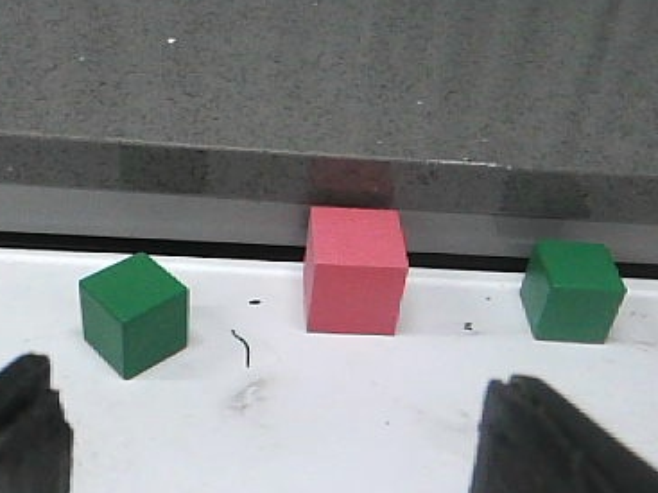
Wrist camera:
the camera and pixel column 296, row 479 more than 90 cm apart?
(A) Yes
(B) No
B
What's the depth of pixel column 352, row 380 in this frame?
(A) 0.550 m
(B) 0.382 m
A
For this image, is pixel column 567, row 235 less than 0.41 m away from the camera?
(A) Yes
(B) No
B
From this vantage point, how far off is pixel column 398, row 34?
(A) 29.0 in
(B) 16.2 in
A
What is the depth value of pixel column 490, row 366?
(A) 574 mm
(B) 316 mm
A
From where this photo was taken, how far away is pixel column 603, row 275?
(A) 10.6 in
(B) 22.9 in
B
